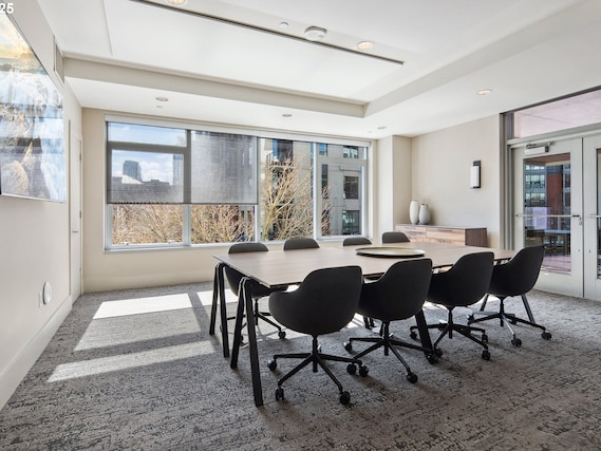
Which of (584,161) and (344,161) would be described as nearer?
(584,161)

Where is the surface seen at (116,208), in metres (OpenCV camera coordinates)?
(-2.82, -0.26, 5.35)

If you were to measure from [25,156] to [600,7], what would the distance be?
4.20 metres

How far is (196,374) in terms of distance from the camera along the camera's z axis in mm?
2486

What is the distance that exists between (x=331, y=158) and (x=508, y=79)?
352cm

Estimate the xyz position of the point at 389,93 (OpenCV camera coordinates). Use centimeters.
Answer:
(128, -191, 501)

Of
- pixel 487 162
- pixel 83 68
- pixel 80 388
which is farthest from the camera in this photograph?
pixel 487 162

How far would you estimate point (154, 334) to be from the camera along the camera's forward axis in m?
3.31

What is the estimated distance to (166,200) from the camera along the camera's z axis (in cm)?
552

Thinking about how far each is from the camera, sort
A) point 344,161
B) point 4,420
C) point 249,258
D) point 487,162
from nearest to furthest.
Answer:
1. point 4,420
2. point 249,258
3. point 487,162
4. point 344,161

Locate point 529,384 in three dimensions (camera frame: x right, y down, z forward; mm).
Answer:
(1500, 1043, 2263)

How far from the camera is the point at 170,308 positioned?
4145 mm

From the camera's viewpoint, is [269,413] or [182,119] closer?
[269,413]

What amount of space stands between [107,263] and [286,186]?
3.25 m

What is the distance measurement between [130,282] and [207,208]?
1656 mm

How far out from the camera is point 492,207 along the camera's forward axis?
211 inches

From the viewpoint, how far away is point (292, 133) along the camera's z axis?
6.47m

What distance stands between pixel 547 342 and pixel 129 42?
480 cm

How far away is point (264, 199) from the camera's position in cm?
639

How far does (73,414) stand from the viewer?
1.99 meters

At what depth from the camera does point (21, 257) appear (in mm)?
2452

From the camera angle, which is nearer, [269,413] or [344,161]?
[269,413]

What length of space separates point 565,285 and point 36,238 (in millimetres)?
6067
